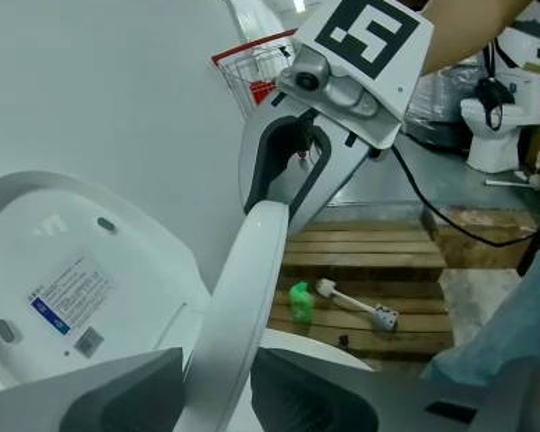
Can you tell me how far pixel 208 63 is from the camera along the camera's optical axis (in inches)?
37.24

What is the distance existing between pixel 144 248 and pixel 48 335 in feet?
0.850

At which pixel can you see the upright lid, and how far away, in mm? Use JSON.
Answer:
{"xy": [71, 276], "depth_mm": 254}

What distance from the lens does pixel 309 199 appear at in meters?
0.168

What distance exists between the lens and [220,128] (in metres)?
0.998

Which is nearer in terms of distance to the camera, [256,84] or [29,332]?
[29,332]

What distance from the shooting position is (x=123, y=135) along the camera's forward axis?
46.2 cm

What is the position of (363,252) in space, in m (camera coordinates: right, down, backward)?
(0.457, 0.167, -1.012)

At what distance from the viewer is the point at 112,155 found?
42.8cm

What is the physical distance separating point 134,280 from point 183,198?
1.234ft

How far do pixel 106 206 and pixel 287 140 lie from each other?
36.8cm

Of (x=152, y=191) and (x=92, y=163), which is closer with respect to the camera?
(x=92, y=163)

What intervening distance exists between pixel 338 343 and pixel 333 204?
0.721 m

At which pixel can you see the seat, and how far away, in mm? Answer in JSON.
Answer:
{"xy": [235, 297], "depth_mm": 91}

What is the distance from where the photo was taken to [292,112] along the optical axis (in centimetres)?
17.5

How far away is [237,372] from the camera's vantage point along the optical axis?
0.076m

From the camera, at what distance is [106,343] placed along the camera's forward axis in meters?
0.270

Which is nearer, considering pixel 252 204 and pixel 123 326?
pixel 252 204

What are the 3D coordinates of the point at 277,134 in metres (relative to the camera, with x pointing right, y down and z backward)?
(0.008, -0.073, -0.189)
